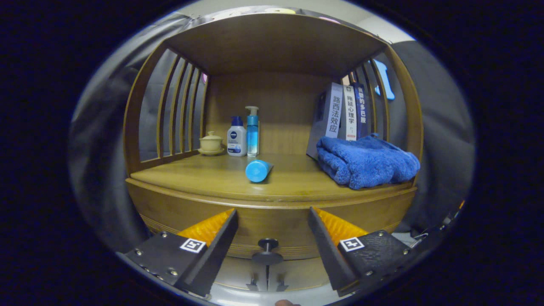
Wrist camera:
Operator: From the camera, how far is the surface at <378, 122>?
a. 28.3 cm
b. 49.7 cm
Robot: a.
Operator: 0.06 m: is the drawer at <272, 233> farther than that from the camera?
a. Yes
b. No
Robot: a.
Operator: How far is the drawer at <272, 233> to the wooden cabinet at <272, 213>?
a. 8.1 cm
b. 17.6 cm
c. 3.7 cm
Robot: c.
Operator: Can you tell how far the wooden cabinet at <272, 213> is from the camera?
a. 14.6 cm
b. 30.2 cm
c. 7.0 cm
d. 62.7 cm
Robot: a.
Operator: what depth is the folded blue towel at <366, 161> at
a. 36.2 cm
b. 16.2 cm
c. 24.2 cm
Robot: b.
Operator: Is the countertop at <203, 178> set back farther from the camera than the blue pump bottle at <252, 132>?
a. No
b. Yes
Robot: a.
